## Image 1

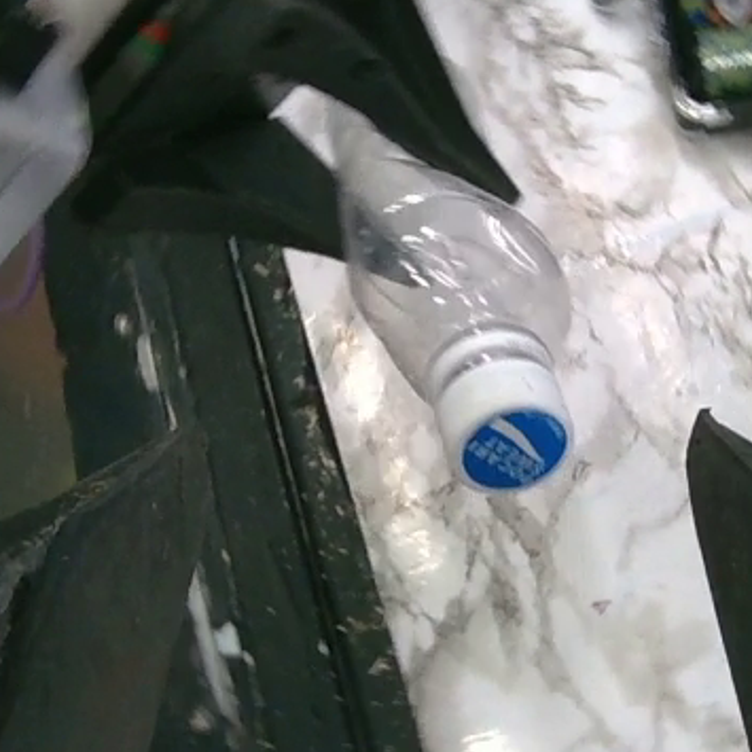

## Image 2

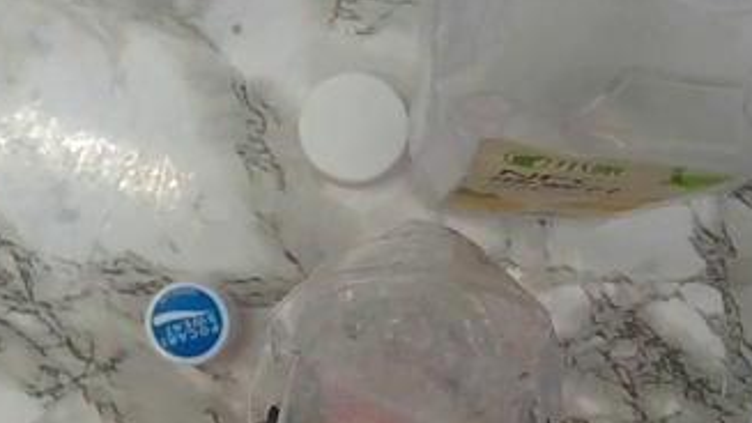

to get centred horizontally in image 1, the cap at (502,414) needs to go left.
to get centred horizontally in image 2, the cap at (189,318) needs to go right.
